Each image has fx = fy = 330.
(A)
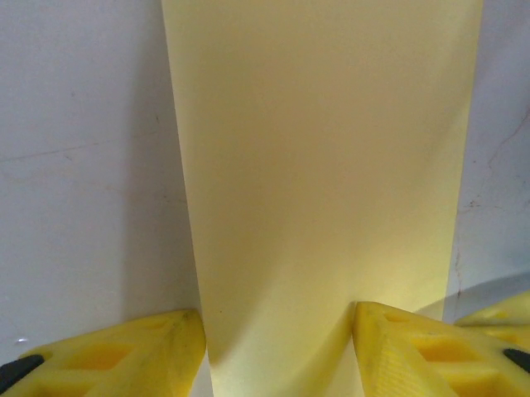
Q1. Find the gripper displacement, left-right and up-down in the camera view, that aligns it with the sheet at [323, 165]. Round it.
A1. right 1 cm / up 4 cm

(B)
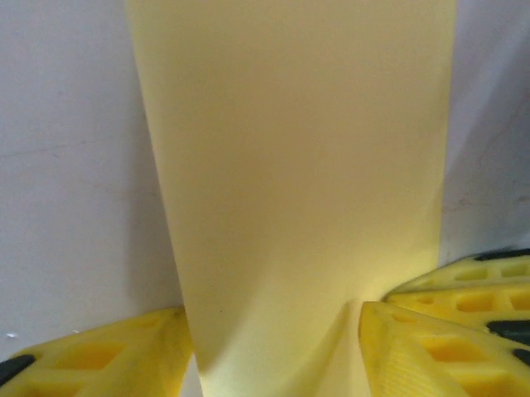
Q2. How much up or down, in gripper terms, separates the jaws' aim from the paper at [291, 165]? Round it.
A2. up 4 cm

